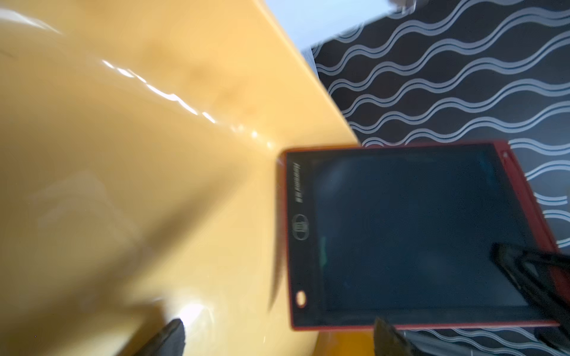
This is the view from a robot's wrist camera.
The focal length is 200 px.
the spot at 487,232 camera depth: 16.1 centimetres
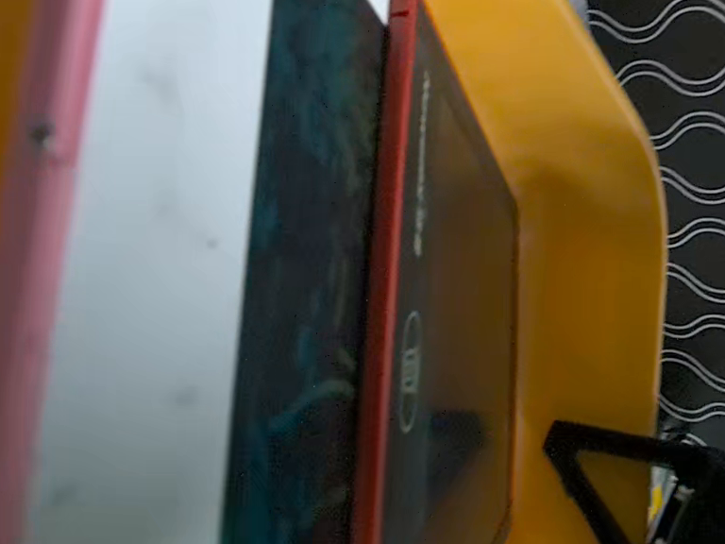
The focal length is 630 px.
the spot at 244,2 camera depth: 8.0 centimetres
